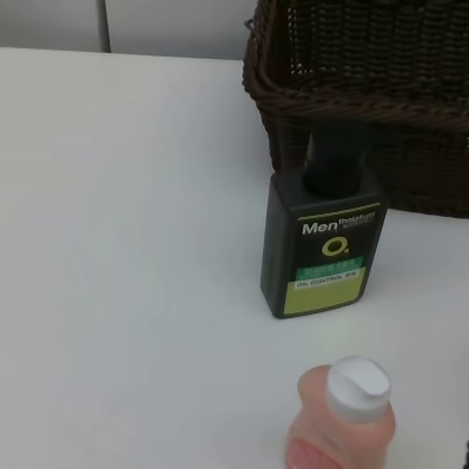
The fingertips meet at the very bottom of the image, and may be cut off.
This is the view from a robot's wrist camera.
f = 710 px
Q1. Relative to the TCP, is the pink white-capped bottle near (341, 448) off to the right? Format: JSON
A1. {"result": true}

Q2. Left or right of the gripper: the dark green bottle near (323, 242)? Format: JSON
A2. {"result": "right"}

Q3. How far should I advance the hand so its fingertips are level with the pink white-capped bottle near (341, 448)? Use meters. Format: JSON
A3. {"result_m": 0.215}

